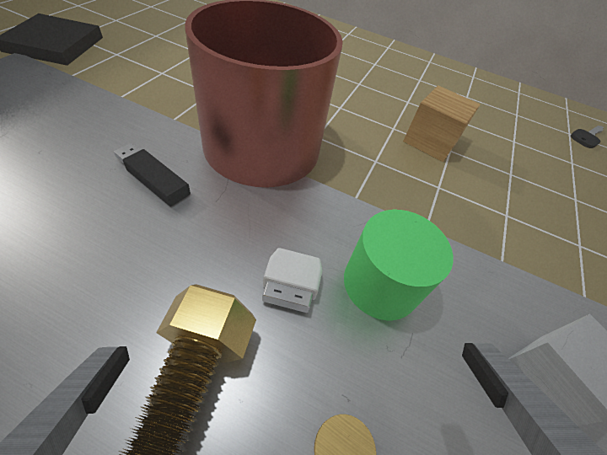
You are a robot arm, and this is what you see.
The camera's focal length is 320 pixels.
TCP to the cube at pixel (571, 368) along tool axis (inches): 0.8
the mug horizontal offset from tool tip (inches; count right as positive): -0.7
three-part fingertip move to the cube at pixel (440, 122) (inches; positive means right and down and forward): (+4.0, -2.1, +6.4)
